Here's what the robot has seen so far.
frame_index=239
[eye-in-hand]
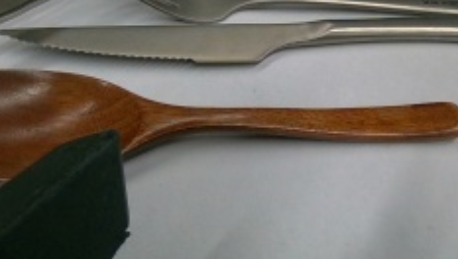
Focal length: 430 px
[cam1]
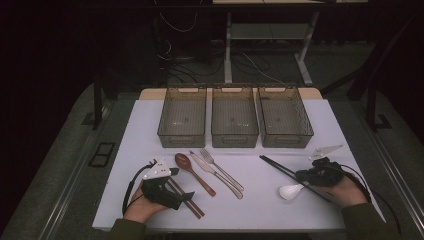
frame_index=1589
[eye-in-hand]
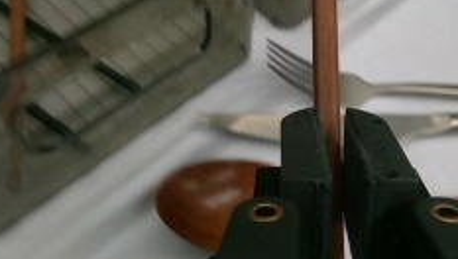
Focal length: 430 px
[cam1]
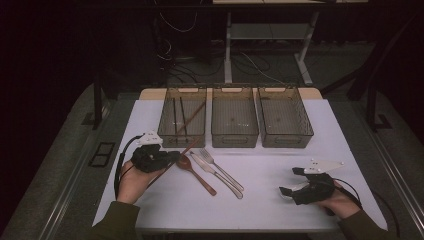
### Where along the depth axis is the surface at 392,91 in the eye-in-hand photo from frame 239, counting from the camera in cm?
16.7 cm

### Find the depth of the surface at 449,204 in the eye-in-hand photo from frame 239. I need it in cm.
13.7 cm

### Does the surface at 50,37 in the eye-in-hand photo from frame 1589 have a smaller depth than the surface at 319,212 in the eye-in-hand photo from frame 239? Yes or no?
no

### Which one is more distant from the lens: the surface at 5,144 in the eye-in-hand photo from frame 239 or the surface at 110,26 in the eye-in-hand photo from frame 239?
the surface at 110,26 in the eye-in-hand photo from frame 239

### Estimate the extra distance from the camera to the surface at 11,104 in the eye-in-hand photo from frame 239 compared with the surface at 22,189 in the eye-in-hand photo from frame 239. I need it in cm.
7.2 cm

